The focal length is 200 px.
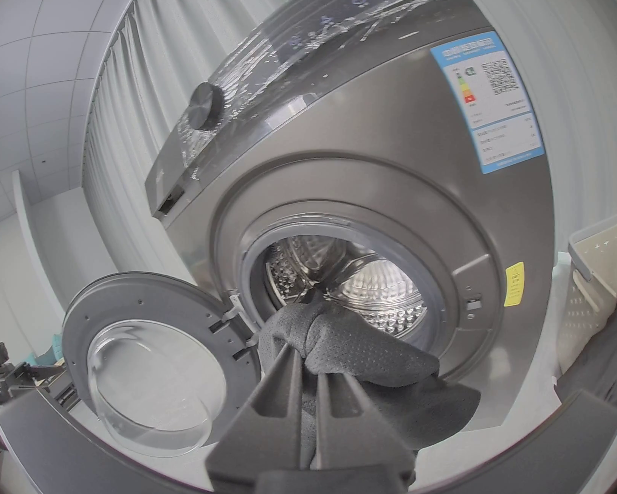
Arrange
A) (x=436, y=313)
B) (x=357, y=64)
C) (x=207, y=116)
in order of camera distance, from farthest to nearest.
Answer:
1. (x=436, y=313)
2. (x=207, y=116)
3. (x=357, y=64)

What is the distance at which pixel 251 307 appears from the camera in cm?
35.9

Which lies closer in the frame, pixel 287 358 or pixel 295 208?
pixel 287 358

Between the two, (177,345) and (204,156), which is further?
(177,345)

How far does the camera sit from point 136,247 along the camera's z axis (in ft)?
5.776

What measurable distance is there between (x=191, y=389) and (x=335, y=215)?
458 millimetres

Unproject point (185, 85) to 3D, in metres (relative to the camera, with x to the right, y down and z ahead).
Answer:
(-0.633, -0.829, 0.712)

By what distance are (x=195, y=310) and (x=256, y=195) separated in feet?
0.824

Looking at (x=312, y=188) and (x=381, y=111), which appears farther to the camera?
(x=312, y=188)

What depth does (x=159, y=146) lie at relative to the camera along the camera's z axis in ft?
3.133

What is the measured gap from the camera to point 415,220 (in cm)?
17.6

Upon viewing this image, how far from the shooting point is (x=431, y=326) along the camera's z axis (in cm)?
21.6

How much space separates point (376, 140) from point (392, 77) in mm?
55

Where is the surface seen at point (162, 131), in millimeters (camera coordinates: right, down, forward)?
(-884, -689, 894)

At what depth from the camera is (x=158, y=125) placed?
34.86 inches

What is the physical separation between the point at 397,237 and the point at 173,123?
1.266 metres

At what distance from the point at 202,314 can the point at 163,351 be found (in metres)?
0.119

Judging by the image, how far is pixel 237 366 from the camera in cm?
36.3

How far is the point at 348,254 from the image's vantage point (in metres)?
0.564

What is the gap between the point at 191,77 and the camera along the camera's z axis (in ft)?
2.245

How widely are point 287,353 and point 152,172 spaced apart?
0.435 m

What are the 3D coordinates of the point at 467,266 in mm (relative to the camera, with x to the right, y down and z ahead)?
(164, 21, 170)

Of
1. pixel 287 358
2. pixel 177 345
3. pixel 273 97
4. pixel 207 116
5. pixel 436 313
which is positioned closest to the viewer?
pixel 287 358
